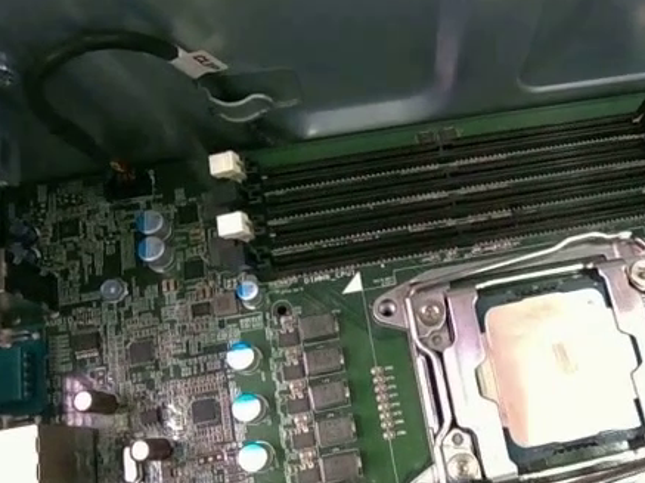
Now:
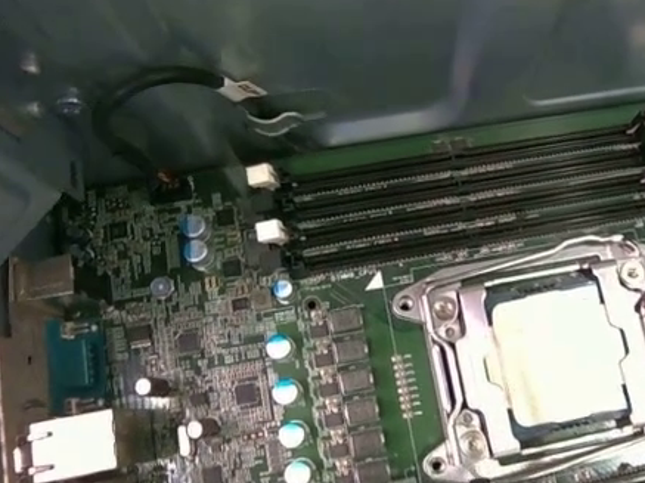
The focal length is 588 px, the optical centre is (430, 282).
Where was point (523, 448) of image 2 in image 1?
[521, 473]
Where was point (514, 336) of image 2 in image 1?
[510, 343]
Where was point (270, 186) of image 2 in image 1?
[236, 177]
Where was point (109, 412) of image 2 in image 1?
[34, 428]
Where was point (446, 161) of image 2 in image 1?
[433, 152]
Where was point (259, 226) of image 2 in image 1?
[220, 219]
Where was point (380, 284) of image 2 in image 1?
[358, 287]
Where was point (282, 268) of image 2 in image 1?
[246, 266]
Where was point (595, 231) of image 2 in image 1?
[600, 227]
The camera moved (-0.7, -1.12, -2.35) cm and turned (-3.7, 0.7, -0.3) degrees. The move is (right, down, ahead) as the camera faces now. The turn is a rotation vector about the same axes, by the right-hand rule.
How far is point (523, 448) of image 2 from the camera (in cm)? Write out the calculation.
Match in image 1: (521, 473)
Lens distortion: small
With the camera's turn undone = (521, 473) rotated by (3.7, -0.7, 0.3) degrees = (511, 432)
Disparity in y = 432 − 448 = -16 px
Pixels from centre = 432 − 282 = 150 px
Depth = (focal length × move down − pixels from centre × move ahead) / disparity = (588 × (-1.12) − 150 × (-2.35)) / (-16) = (-658.56 − (-352.5)) / (-16) = -306.06 / (-16) = 19.1 cm
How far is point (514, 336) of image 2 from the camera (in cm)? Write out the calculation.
Match in image 1: (510, 343)
Lens distortion: small
With the camera's turn undone = (510, 343) rotated by (3.7, -0.7, 0.3) degrees = (502, 305)
Disparity in y = 305 − 336 = -31 px
Pixels from centre = 305 − 282 = 23 px
Depth = (focal length × move down − pixels from centre × move ahead) / disparity = (588 × (-1.12) − 23 × (-2.35)) / (-31) = (-658.56 − (-54.05)) / (-31) = -604.51 / (-31) = 19.5 cm
